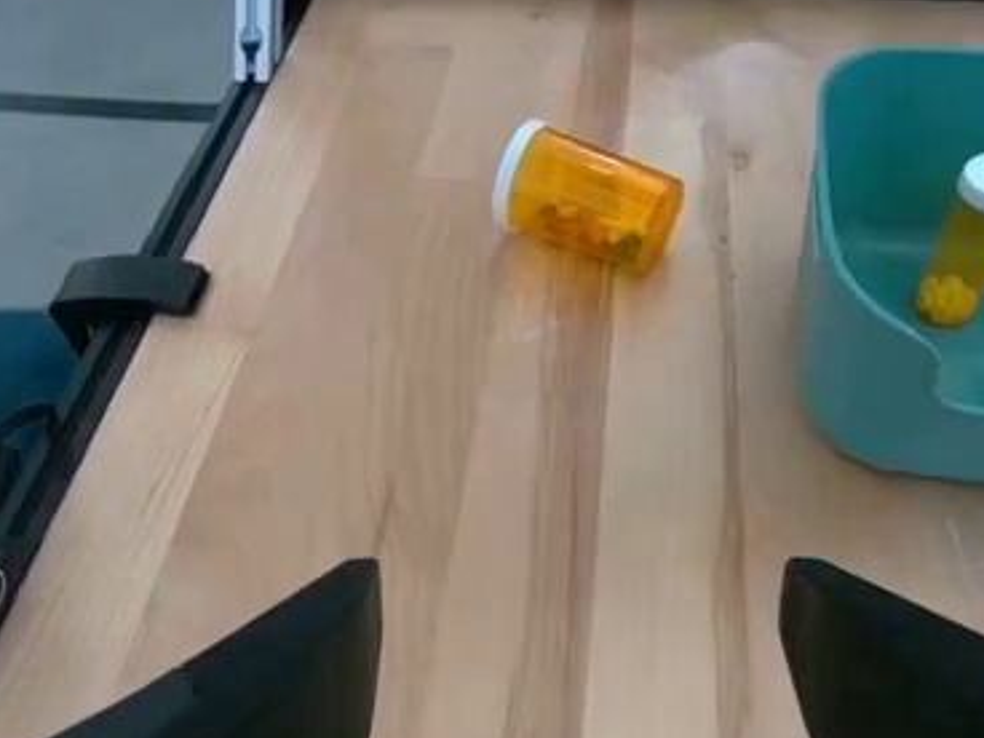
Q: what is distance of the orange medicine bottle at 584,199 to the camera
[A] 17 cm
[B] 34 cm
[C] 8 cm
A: [B] 34 cm
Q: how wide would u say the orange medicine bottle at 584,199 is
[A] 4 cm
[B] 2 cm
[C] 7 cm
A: [A] 4 cm
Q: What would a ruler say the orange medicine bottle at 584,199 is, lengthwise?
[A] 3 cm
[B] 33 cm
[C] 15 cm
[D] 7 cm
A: [D] 7 cm
